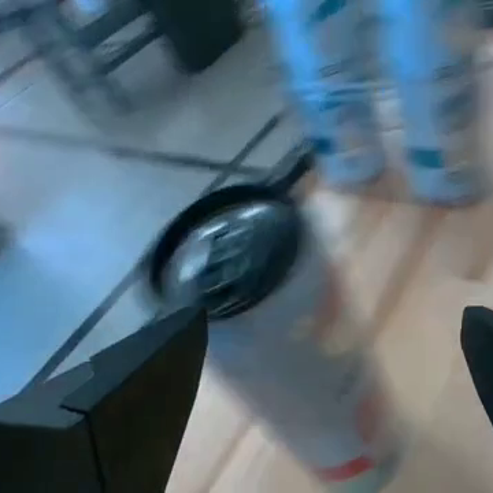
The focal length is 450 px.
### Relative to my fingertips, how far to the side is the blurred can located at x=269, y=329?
left: 0.7 in

